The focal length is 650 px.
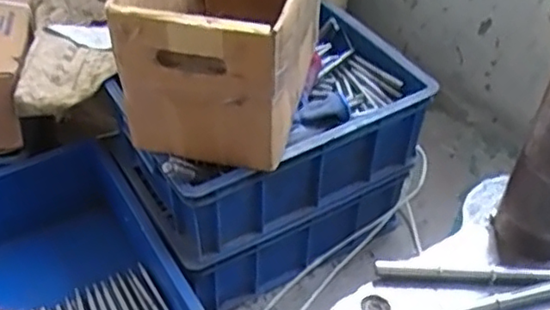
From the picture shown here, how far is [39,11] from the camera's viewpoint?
3.530ft

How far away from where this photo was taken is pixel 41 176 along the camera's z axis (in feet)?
3.317

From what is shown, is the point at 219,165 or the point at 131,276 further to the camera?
the point at 131,276

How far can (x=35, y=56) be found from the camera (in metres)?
0.945

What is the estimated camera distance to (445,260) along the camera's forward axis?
1.691ft

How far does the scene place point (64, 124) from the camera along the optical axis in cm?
96.6

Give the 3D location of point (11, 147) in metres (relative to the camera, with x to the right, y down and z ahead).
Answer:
(-0.404, -0.011, 0.993)

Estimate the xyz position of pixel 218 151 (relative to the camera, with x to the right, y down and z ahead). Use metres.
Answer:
(-0.070, -0.004, 0.797)

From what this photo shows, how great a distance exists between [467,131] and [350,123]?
1.634ft

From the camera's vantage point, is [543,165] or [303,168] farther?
[303,168]

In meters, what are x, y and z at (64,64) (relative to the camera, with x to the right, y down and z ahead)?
(-0.305, -0.131, 0.947)

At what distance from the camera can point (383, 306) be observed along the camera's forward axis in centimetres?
47.9

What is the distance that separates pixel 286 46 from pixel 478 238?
288 millimetres

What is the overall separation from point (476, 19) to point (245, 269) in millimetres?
674

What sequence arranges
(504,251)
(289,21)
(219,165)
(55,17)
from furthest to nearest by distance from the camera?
(55,17), (219,165), (289,21), (504,251)

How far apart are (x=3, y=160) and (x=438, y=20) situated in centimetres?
86.4

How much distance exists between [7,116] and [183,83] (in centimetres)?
37.6

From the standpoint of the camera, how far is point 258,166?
0.789 m

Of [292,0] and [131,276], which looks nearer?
[292,0]

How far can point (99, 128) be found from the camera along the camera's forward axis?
3.356 ft

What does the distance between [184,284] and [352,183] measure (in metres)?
0.281

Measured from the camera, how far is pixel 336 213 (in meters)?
0.960

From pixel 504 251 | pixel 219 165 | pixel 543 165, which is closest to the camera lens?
pixel 543 165
